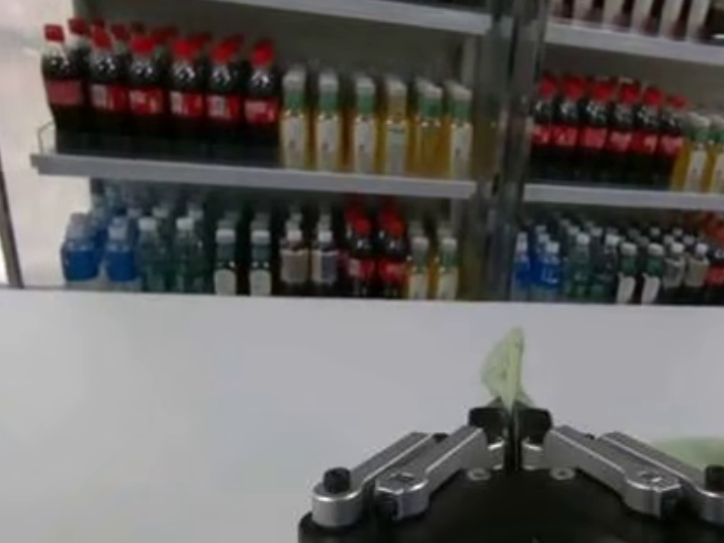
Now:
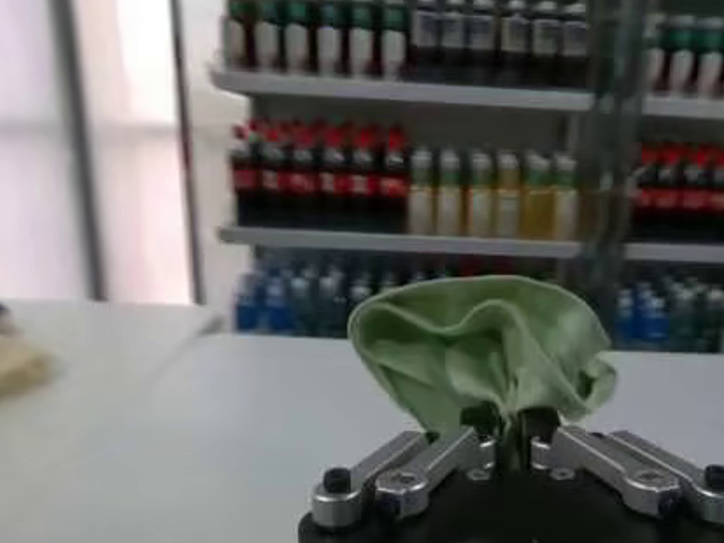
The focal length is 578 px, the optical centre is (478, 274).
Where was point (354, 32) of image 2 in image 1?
out of view
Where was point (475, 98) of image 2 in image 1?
[357, 10]
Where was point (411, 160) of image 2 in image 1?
[282, 81]
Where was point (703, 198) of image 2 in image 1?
[603, 138]
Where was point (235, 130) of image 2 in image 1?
[52, 31]
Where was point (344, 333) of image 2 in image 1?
[210, 287]
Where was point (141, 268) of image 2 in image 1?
out of view
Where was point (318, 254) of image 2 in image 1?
[172, 190]
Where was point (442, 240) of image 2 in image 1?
[322, 176]
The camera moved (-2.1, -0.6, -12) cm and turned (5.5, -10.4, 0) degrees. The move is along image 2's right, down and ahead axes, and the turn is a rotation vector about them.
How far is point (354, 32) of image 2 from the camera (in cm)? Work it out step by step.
Same point in image 1: out of view, so can't triangulate
Depth ≈ 130.1 cm
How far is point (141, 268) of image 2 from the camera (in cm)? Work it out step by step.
Same point in image 1: out of view, so can't triangulate
Depth ≈ 206.5 cm
